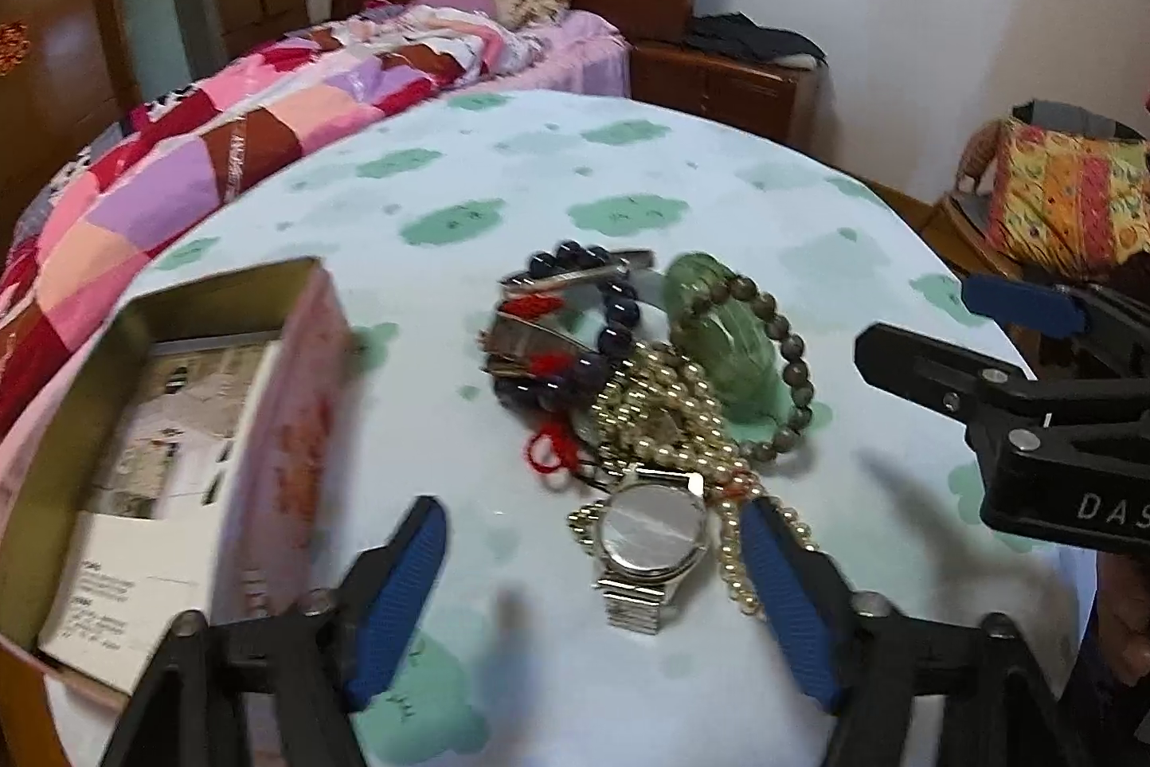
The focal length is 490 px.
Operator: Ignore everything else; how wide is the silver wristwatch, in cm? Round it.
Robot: About 3cm.
